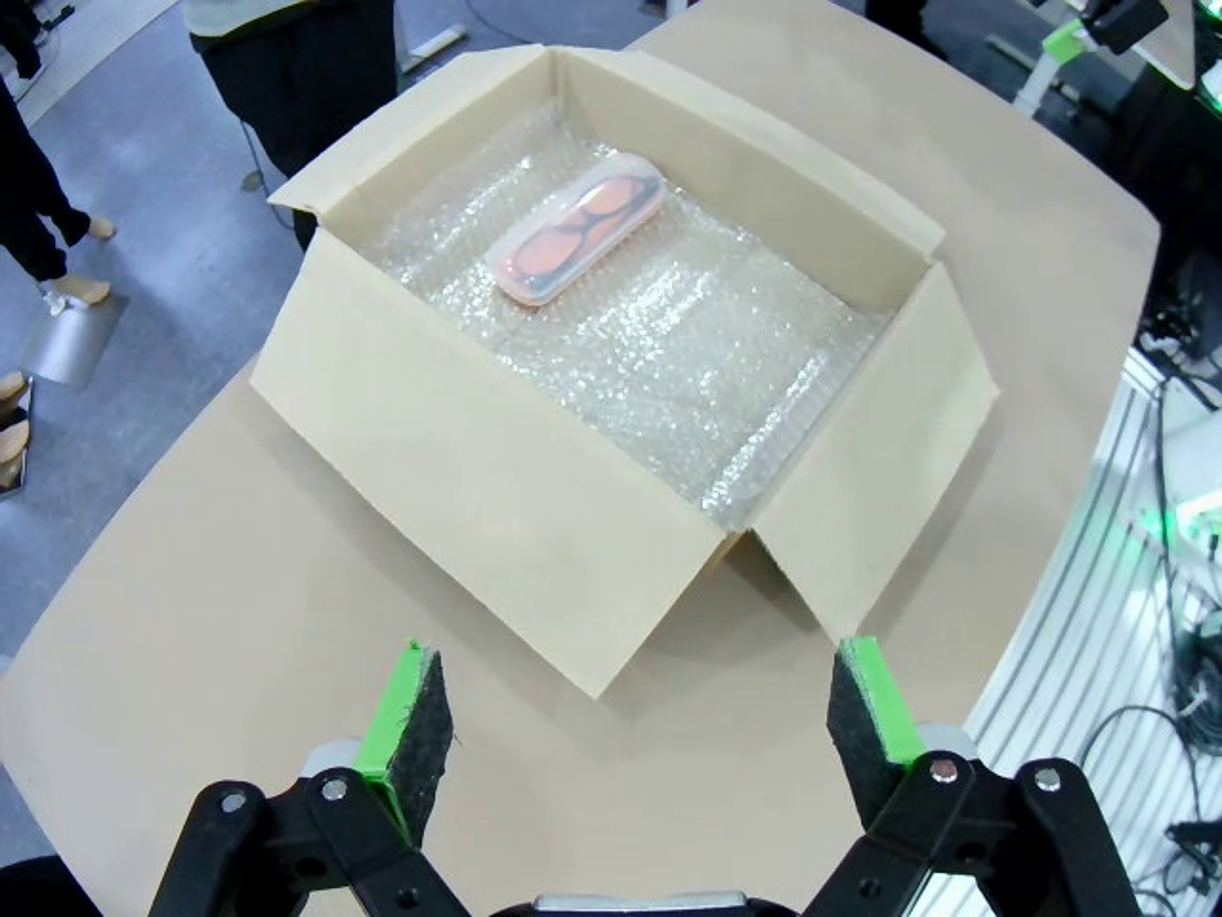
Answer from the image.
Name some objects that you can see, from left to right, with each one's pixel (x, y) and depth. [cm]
open cardboard box: [575, 545], 38.9 cm
clear bubble wrap: [695, 348], 50.6 cm

